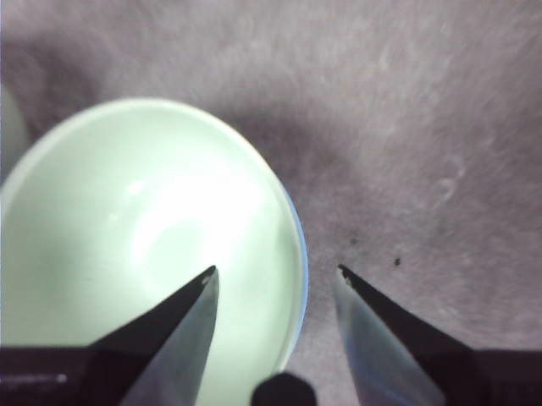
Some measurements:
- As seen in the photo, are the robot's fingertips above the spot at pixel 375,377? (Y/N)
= Y
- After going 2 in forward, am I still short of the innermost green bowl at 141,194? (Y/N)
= Y
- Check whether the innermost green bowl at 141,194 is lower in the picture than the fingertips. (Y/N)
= N
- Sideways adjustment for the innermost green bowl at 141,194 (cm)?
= left 7.3
